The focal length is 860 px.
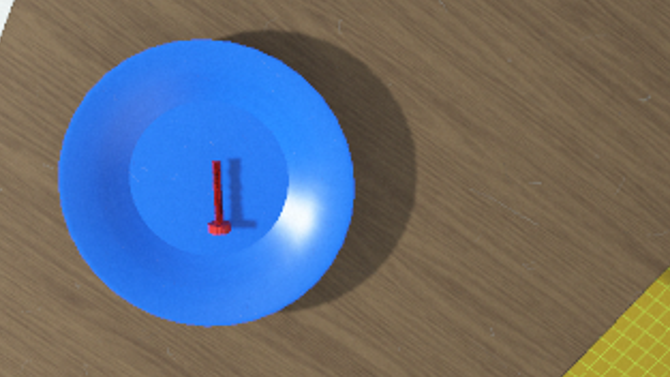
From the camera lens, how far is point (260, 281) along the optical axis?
0.460 m

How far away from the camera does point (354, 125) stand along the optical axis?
452 mm

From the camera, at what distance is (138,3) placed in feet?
1.416

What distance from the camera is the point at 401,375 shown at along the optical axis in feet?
1.614

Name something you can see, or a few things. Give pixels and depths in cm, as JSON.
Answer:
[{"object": "bolt", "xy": [219, 221], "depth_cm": 45.2}, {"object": "plate", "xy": [168, 187], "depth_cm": 45.5}]

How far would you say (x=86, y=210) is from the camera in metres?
0.444

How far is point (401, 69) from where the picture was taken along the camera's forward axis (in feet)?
1.458
